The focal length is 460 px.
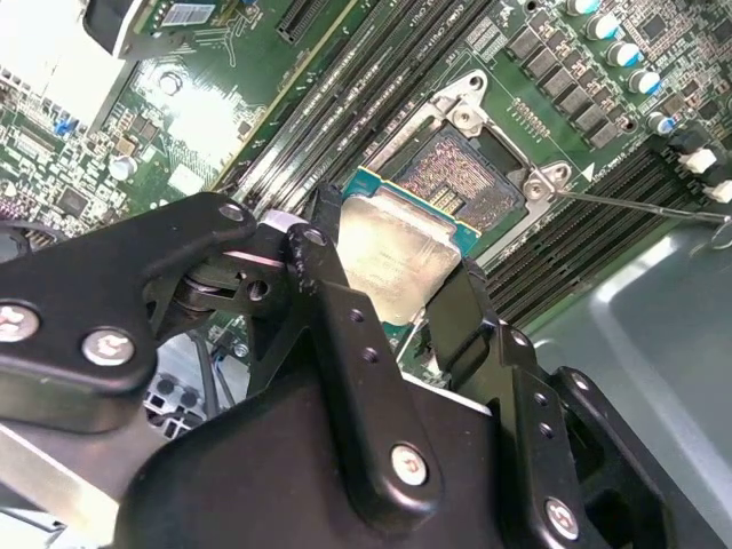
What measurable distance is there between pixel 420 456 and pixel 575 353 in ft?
0.593

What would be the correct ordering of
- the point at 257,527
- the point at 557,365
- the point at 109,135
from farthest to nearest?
the point at 557,365, the point at 109,135, the point at 257,527

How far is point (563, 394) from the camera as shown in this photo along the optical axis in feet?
0.358

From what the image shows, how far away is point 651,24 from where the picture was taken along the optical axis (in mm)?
170

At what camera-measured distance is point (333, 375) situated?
2.86 inches

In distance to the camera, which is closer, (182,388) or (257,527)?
(257,527)

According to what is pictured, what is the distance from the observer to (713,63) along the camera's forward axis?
177 mm

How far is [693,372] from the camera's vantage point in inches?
6.71

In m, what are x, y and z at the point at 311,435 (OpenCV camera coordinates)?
(-0.008, 0.024, 0.066)

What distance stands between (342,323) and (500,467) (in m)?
0.037

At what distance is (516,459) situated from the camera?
75 mm

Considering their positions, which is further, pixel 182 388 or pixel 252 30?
pixel 182 388

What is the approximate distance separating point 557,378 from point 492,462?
4.3 cm

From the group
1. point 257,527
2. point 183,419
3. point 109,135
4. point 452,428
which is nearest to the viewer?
point 257,527

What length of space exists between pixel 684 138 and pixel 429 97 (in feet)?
0.331

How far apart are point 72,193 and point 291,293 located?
0.549 ft

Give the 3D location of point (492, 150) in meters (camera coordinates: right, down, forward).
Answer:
(0.055, -0.052, 0.195)

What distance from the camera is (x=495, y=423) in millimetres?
89

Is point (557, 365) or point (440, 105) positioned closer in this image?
point (440, 105)

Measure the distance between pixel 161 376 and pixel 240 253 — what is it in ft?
0.733

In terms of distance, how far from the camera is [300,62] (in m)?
0.180

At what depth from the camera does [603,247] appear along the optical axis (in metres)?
0.217

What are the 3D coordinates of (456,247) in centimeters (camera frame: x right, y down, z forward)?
(2.9, -0.8, 14.4)
